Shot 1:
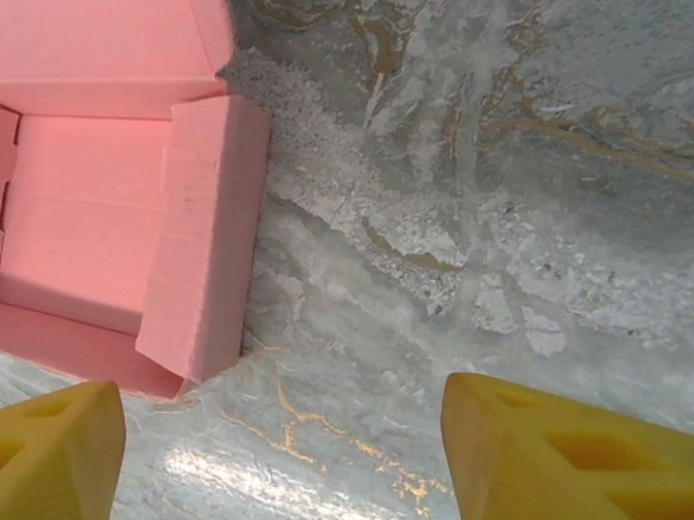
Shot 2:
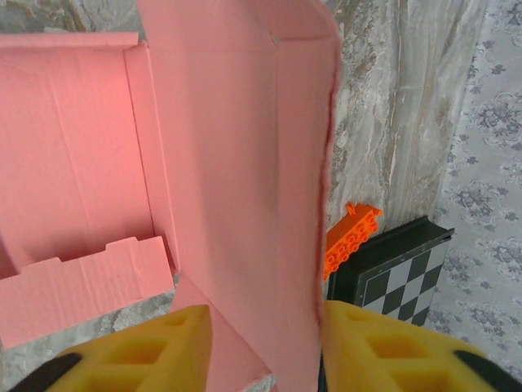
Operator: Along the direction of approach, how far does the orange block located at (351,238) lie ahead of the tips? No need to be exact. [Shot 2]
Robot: 22 cm.
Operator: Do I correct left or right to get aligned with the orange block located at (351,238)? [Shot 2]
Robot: Right.
